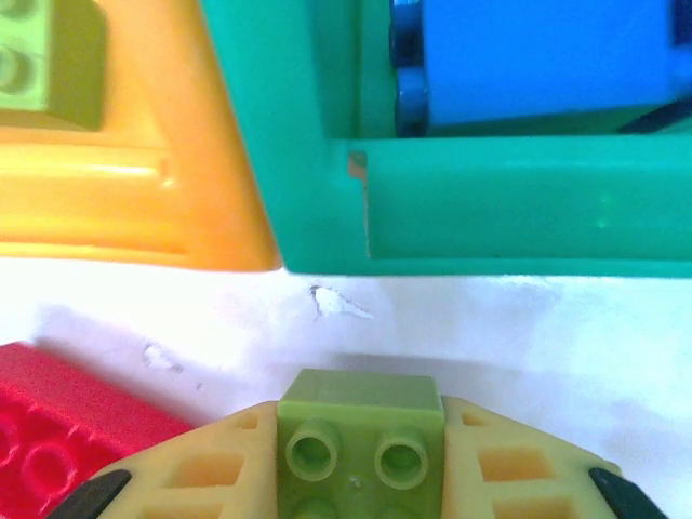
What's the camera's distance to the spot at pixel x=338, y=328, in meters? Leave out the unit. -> 0.111
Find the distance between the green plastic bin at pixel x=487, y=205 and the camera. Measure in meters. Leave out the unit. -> 0.060
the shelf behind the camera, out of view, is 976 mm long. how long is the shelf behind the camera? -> 976 mm
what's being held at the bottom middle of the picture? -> it's a green toy building brick held between the gripper's fingers.
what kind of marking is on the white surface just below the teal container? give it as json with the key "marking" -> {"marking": "chipped or scuffed patch"}
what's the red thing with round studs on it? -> a red toy building brick
